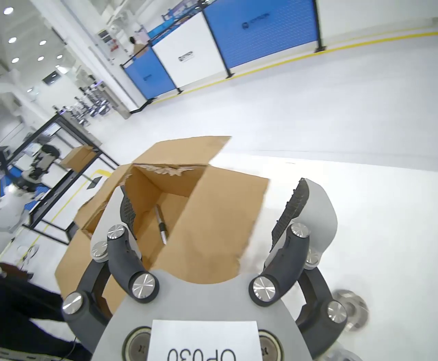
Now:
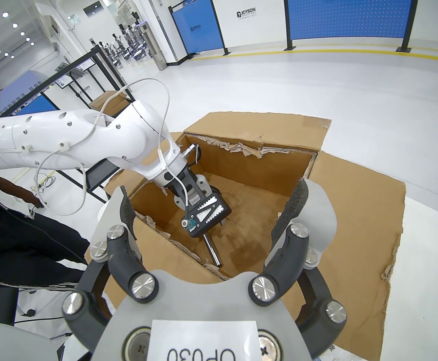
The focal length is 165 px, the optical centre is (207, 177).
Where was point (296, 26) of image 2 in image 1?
[230, 57]
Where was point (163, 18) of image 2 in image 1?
[117, 75]
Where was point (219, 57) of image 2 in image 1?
[175, 96]
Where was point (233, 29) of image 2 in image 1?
[179, 71]
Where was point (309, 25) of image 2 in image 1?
[240, 53]
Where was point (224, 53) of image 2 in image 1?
[178, 92]
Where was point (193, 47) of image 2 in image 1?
[150, 93]
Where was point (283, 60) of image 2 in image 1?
[227, 86]
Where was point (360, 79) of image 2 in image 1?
[291, 84]
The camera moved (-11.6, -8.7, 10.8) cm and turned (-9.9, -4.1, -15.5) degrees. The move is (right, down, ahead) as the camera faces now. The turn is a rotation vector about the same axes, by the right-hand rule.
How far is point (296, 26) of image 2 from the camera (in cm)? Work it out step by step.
In image 1: (230, 57)
Lens distortion: too large to triangulate
Estimated depth ~ 209.0 cm
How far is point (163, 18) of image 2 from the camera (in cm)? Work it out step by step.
In image 1: (117, 75)
Lens distortion: too large to triangulate
Estimated depth ~ 325.8 cm
